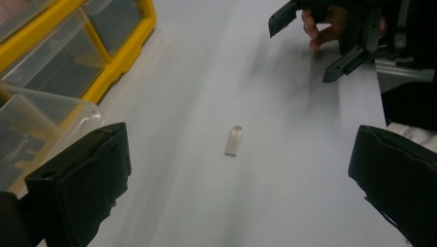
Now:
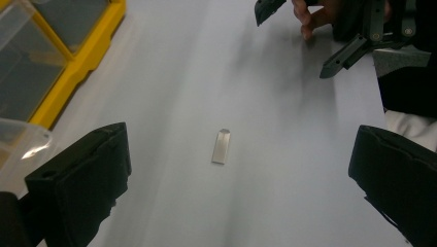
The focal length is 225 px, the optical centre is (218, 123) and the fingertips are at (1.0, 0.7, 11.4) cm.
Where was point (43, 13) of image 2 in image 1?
[93, 23]
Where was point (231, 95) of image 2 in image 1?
[244, 97]
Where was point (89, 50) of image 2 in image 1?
[123, 55]
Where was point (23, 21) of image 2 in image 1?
[78, 28]
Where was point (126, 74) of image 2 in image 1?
[153, 77]
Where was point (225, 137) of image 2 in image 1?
[238, 133]
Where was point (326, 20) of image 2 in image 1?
[333, 36]
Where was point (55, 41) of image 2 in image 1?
[98, 46]
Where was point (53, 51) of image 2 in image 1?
[94, 55]
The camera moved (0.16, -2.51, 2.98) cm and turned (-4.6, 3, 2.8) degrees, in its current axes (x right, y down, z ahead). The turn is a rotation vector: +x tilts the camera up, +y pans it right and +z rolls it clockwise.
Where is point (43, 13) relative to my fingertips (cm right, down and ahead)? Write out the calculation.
In image 1: (93, 23)
Lens distortion: small
Corrected for the turn = (93, 23) rotated by (4.6, -3, -2.8) degrees = (66, 4)
Shift in x = 66 - 43 = 23 px
Pixels from centre = 66 - 218 = -152 px
Depth = (focal length * move right - pixels from centre * move ahead) / shift = (225 * 0.16 - (-152) * 2.98) / 23 = (36 - (-452.96)) / 23 = 488.96 / 23 = 21.3 cm
Right of the camera ~ -16.8 cm
Down from the camera ~ -10.6 cm
Offset = (right, down, depth) - fingertips = (-16.8, -10.6, 21.3) - (1.0, 0.7, 11.4) = (-17.8, -11.3, 9.9) cm
Is that point where the fingertips would close? no
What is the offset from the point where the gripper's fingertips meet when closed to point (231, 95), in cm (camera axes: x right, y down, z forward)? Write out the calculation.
In image 1: (244, 97)
Lens distortion: small
Corrected for the turn = (244, 97) rotated by (4.6, -3, -2.8) degrees = (231, 78)
Shift in y = 78 - 95 = -17 px
Pixels from centre = 78 - 123 = -45 px
Depth = (focal length * move down - pixels from centre * move ahead) / shift = (225 * (-2.51) - (-45) * 2.98) / (-17) = (-564.75 - (-134.1)) / (-17) = -430.65 / (-17) = 25.3 cm
Right of the camera = (x - centre x) * depth / focal length = (231 - 218) * 25.3 / 225 = 1.5 cm
Down from the camera = (y - centre y) * depth / focal length = (95 - 123) * 25.3 / 225 = -3.1 cm
Offset = (right, down, depth) - fingertips = (1.5, -3.1, 25.3) - (1.0, 0.7, 11.4) = (0.5, -3.8, 13.9) cm
Is that point where the fingertips would close? no
